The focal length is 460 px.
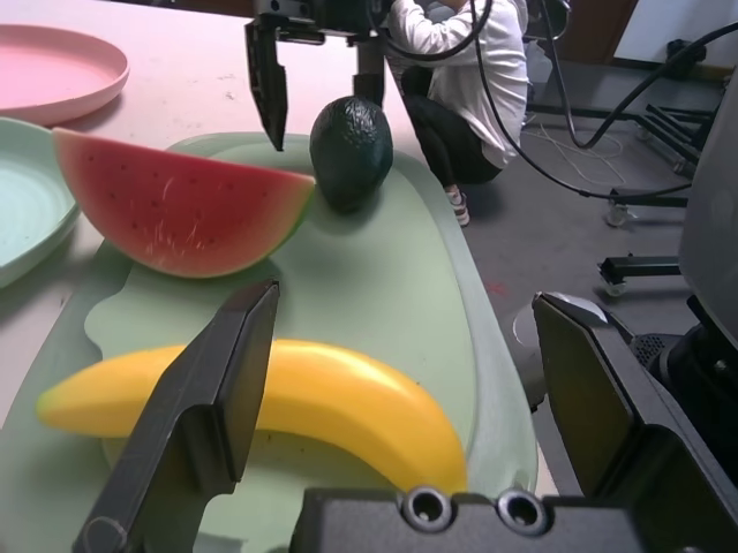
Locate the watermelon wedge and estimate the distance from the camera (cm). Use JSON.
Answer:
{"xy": [185, 206], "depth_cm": 20.6}

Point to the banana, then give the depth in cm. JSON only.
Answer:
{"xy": [287, 398], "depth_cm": 15.9}

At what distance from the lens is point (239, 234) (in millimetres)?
210

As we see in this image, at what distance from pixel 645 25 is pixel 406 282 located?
365.0 centimetres

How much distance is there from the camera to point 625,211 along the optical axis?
1.65m

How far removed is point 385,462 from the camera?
15.2cm

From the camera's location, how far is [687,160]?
6.922 feet

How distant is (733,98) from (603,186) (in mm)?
1867

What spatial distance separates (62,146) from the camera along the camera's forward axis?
7.87 inches

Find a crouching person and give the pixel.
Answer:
(461,69)

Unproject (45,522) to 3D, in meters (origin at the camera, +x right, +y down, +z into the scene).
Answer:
(-0.109, 0.083, 0.154)

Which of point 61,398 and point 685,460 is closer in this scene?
point 685,460

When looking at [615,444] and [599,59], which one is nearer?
[615,444]

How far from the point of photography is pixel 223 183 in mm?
200

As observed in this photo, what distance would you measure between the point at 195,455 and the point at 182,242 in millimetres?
150

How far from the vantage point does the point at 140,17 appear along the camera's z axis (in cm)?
58.6

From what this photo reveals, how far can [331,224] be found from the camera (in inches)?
11.95

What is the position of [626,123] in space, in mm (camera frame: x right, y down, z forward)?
(1406, -842, 2451)

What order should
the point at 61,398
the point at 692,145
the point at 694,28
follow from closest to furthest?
1. the point at 61,398
2. the point at 692,145
3. the point at 694,28

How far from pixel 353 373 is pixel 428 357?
0.07 meters
